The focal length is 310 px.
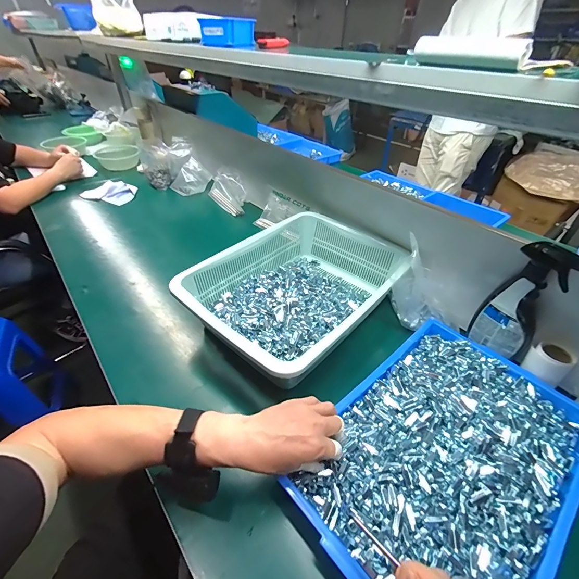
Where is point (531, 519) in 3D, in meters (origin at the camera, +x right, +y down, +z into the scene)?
(0.284, 0.270, 0.365)

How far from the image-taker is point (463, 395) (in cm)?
48.0

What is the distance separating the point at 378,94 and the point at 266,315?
1.270ft

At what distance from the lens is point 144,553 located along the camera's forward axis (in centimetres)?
49.5

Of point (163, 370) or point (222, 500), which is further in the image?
point (163, 370)

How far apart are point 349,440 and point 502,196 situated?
234.0 cm

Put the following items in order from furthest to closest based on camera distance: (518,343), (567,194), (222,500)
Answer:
(567,194), (518,343), (222,500)

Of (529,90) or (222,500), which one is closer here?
(529,90)

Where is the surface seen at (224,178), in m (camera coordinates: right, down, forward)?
(-0.231, -0.397, 1.112)

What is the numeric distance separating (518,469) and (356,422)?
209mm

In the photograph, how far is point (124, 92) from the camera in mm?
1638

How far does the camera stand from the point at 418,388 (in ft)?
1.644

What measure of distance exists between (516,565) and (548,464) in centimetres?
14.0

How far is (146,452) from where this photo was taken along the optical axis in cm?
34.6

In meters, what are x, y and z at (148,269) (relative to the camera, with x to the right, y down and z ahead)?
(-0.364, -0.052, 0.804)

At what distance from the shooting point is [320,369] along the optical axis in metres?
0.570

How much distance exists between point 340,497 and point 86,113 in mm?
2619

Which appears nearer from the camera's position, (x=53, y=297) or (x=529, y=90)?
(x=529, y=90)

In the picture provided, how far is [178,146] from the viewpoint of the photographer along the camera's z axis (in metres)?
1.185

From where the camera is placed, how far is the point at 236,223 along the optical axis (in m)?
1.012

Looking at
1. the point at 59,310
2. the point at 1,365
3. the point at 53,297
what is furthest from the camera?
the point at 53,297

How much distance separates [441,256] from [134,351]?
25.20 inches

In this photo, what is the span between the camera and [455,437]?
43.7 centimetres
